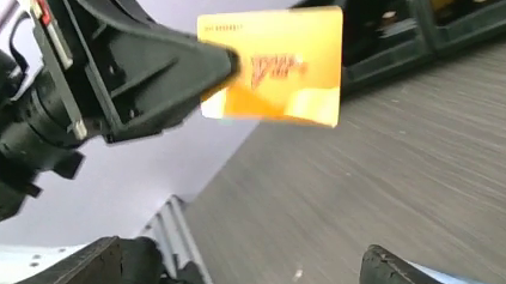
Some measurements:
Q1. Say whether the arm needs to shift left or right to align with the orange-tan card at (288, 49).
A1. right

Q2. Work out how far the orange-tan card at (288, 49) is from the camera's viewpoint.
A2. approx. 9 in

